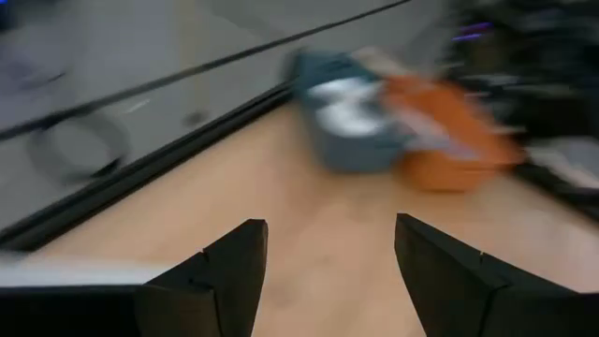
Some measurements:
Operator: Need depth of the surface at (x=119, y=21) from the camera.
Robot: 224 cm.
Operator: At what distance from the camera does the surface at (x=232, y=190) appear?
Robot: 35 cm.
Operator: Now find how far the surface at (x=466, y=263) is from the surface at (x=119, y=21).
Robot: 282 cm.
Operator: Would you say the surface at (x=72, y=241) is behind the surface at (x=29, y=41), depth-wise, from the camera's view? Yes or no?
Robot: No.
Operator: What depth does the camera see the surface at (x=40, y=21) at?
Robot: 198 cm.
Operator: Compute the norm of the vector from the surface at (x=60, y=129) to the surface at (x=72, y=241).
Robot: 153 cm.
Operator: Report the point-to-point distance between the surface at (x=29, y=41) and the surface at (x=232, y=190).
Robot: 230 cm.
